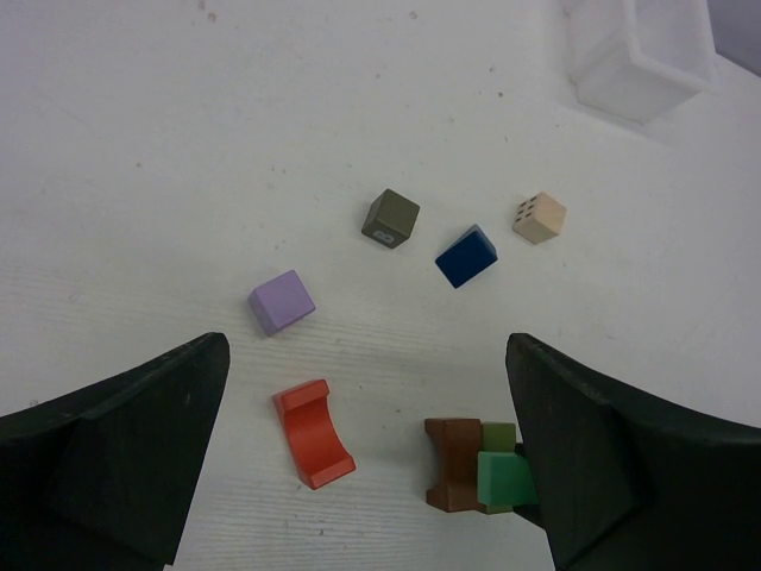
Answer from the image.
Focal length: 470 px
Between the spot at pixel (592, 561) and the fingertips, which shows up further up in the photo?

The fingertips are further up in the photo.

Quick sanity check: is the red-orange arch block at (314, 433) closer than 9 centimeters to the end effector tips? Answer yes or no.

No.

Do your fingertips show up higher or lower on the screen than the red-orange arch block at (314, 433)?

In the camera image, the fingertips appear higher than the red-orange arch block at (314, 433).

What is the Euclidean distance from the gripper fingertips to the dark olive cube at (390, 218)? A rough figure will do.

Around 20 centimeters, I'd say.

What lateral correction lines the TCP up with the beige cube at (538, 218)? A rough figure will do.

Probably 14 centimeters right.

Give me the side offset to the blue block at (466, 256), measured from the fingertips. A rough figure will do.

Best guess: 7 centimeters right.

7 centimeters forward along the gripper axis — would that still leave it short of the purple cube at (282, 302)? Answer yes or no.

Yes.

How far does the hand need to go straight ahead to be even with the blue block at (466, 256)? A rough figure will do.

About 18 centimeters, forward only.

